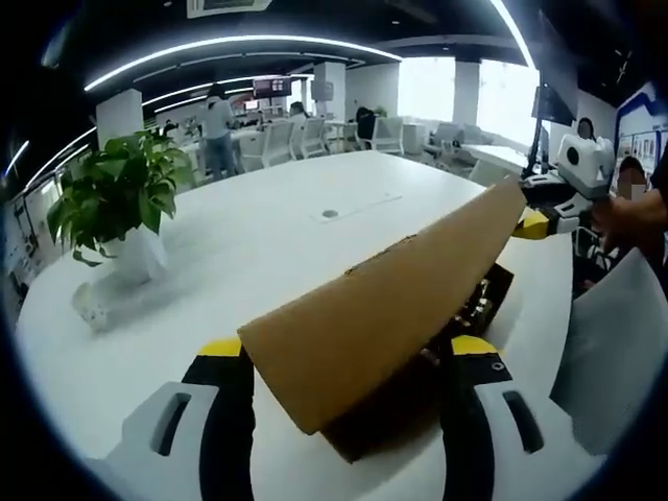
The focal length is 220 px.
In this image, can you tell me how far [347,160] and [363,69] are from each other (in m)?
6.558

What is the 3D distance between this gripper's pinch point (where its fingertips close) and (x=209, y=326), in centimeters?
26.3

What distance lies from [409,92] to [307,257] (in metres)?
6.065

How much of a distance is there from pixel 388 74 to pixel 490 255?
22.207 feet

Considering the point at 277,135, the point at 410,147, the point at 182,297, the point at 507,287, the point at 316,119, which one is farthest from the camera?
the point at 410,147

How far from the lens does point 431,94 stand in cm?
426.6

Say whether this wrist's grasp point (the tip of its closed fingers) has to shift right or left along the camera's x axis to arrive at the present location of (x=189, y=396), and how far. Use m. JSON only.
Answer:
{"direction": "left", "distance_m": 0.052}

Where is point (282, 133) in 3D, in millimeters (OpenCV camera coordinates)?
(-662, -1198, 2142)

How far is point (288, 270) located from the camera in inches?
15.22

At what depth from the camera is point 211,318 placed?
28.8 cm

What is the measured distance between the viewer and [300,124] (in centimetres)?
245.1

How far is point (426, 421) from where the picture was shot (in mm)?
174

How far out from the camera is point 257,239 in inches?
18.42

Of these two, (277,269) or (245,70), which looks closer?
(277,269)

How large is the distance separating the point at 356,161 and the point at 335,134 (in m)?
3.872

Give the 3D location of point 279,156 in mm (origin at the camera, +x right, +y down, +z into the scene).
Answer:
(-713, -972, 2269)

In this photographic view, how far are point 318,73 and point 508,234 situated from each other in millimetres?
7410

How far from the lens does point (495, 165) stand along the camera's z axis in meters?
1.886

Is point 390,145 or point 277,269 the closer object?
point 277,269

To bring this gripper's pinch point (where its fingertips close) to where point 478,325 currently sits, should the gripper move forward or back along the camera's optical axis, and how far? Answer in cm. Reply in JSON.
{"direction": "forward", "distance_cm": 7.9}

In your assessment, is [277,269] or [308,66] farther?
[308,66]

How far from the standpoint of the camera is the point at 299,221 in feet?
1.743

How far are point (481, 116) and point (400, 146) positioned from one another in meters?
2.632

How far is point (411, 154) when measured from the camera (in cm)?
423.3

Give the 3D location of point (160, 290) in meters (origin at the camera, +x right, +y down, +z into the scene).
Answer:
(-0.361, 0.093, 0.320)

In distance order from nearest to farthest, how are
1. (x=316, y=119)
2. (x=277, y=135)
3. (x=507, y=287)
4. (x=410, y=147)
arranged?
1. (x=507, y=287)
2. (x=277, y=135)
3. (x=316, y=119)
4. (x=410, y=147)

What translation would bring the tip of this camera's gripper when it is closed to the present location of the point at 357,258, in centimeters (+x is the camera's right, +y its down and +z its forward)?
(2.9, -2.3, 29.2)
